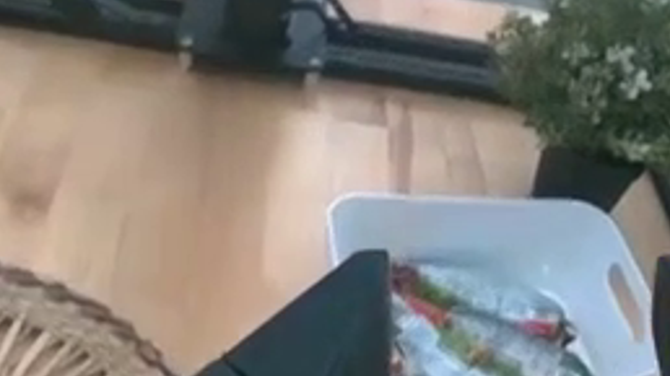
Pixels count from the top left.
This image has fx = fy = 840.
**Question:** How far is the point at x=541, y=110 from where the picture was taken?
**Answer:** 57.9 cm.

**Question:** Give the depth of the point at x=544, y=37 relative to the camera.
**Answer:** 57.0 cm.

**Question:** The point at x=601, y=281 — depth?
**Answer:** 54.4 cm.

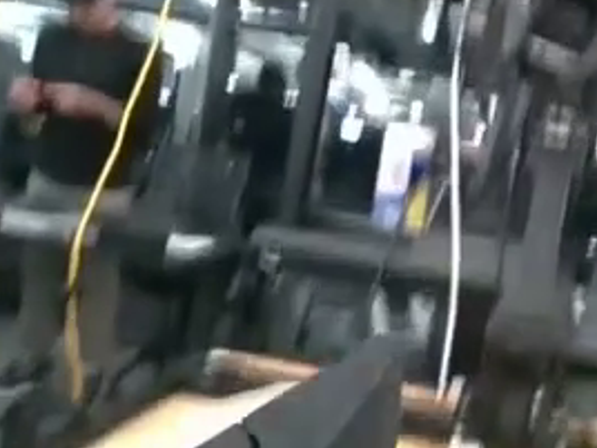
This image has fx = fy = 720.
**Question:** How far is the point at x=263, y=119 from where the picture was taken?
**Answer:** 354.8 cm.

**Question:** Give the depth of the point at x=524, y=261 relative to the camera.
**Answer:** 75.3 cm.

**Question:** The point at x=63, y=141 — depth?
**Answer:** 294.8 cm.

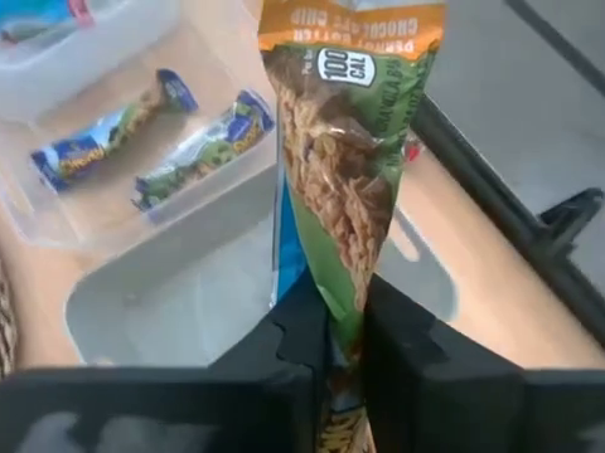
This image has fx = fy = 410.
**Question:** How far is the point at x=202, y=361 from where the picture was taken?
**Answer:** 28.3 cm.

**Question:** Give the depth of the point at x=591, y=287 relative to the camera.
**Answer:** 31.1 cm.

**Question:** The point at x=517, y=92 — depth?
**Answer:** 138.7 cm.

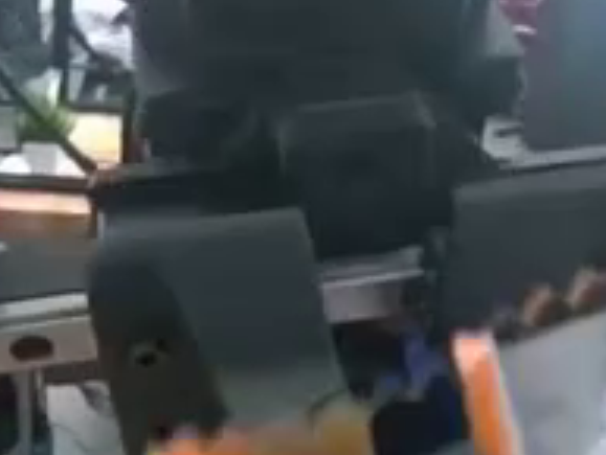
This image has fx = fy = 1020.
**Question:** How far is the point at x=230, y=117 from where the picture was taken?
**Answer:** 16.8 cm.

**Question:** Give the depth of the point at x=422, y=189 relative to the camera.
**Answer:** 15.8 cm.

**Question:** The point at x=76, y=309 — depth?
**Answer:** 16.5 cm.

